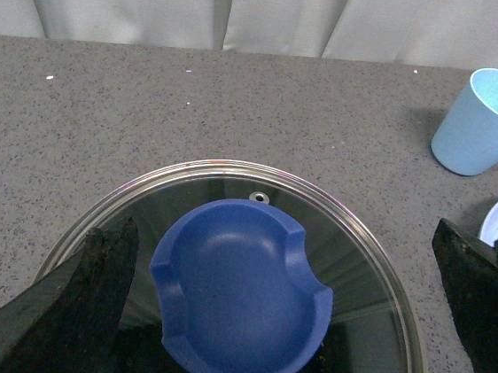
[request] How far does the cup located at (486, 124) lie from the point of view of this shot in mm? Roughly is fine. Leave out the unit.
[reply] 297
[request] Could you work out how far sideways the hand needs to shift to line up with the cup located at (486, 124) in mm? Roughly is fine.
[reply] right: 192
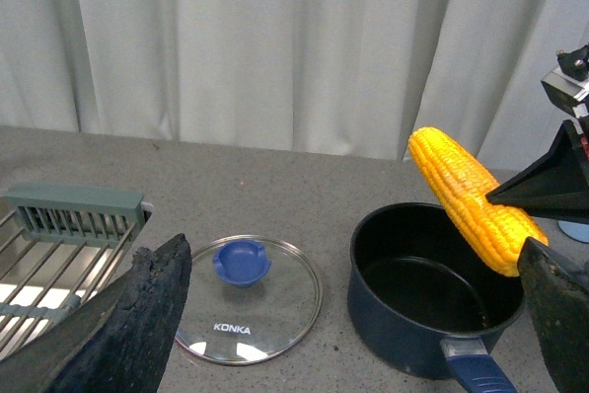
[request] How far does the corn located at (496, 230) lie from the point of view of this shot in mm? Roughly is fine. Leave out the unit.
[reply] 276
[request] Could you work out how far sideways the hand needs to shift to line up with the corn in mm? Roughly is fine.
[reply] right: 118
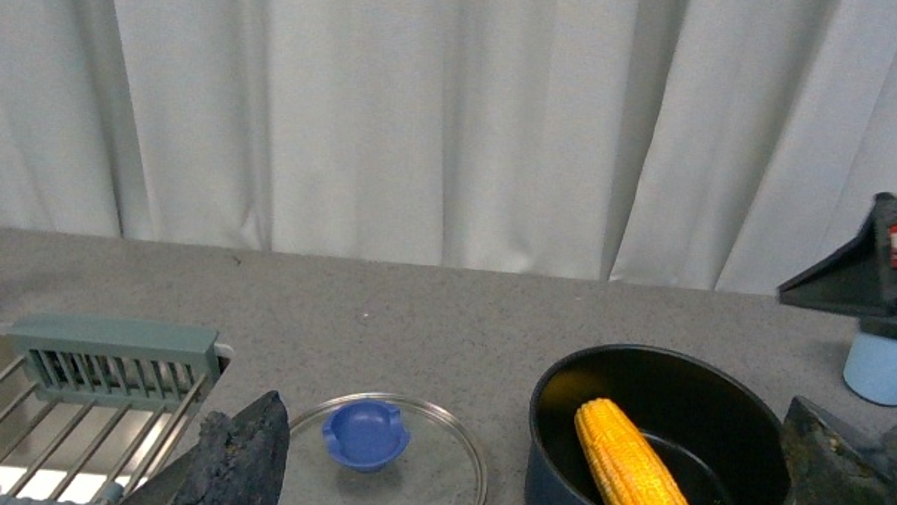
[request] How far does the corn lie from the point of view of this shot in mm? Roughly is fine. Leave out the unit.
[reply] 373
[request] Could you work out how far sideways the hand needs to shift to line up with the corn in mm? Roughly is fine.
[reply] right: 94
